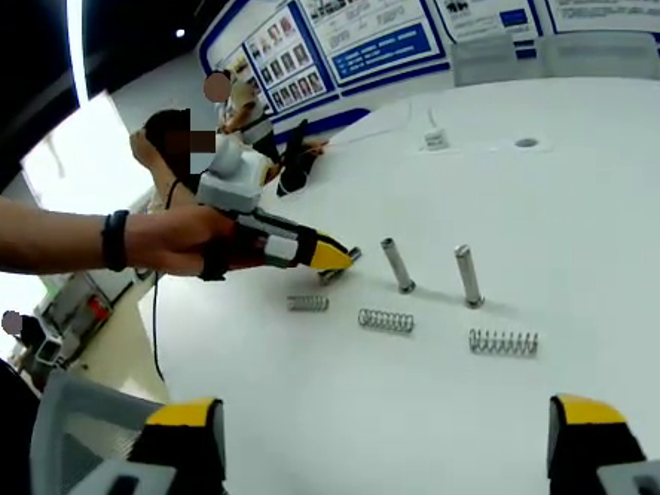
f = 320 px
Q: Is the surface at (167, 95) at a shallower depth than the surface at (369, 14)? (Y/N)
A: N
Q: How far is the surface at (622, 122) from where the picture was taken in millimeters?
A: Roughly 337 millimeters.
Q: Say how far the surface at (633, 100) is from the surface at (622, 122). In millimeters, please.
A: Around 187 millimeters.
Q: Could you figure out which of the surface at (361, 75) and the surface at (633, 100) is farther away?
A: The surface at (361, 75) is the farther one.
Q: Work out how far the surface at (504, 256) is from the camera's viewpoint. In millimeters, please.
A: About 260 millimeters from the camera.
Q: How far does the camera sit from the surface at (295, 275) in millimeters?
A: Close to 411 millimeters.
Q: How far is the surface at (504, 256) away from the surface at (295, 275) in millimeters?
A: Around 259 millimeters, point to point.
